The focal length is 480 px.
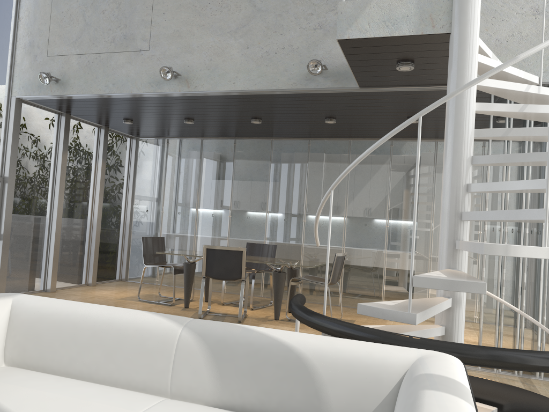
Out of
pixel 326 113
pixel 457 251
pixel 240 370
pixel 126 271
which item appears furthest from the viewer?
pixel 126 271

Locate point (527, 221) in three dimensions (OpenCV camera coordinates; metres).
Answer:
(1.50, 0.09, 2.82)

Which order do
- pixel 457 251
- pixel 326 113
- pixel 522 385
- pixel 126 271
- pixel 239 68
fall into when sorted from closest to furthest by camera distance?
pixel 457 251 < pixel 522 385 < pixel 239 68 < pixel 326 113 < pixel 126 271

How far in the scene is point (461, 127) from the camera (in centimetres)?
334

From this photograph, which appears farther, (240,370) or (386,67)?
(386,67)

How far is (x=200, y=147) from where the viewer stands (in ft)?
28.0

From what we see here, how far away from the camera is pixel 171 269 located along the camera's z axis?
854 cm

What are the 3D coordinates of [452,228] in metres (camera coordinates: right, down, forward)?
(1.24, 0.16, 3.32)

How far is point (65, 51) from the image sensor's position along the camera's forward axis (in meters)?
6.11

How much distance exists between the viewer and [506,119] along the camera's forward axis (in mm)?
4492

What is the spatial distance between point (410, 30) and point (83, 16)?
439cm

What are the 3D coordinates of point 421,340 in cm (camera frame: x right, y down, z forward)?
(74, 67, 239)

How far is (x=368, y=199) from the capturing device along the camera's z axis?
7539 mm

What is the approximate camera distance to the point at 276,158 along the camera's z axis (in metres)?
8.08

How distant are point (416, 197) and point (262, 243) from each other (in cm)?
562

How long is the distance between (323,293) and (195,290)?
7.36 ft

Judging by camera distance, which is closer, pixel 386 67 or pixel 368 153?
pixel 368 153

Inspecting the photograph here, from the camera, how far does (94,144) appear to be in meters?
8.01

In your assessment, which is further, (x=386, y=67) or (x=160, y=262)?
(x=160, y=262)

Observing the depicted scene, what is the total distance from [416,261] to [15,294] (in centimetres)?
582

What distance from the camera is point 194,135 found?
8371mm

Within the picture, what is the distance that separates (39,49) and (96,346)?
522cm

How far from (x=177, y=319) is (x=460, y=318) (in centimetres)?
199
